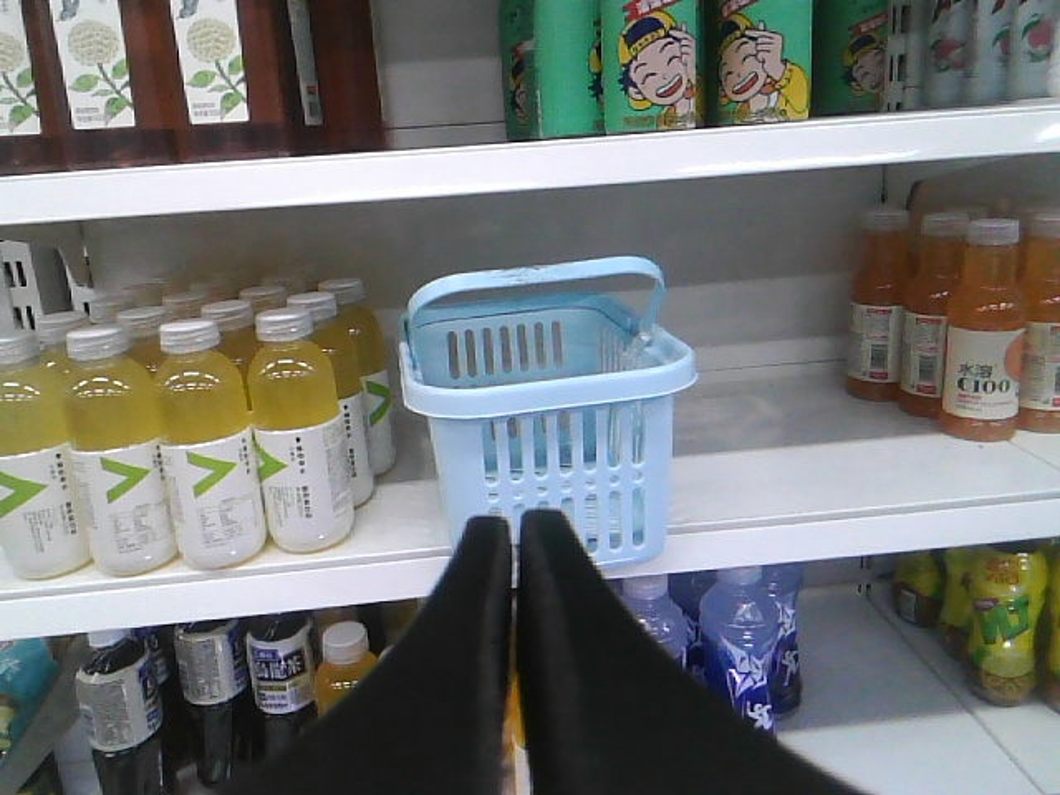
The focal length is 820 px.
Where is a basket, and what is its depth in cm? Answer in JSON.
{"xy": [542, 390], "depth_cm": 50.3}
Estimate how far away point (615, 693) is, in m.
0.07
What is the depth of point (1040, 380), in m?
0.74
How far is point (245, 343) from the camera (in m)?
0.62
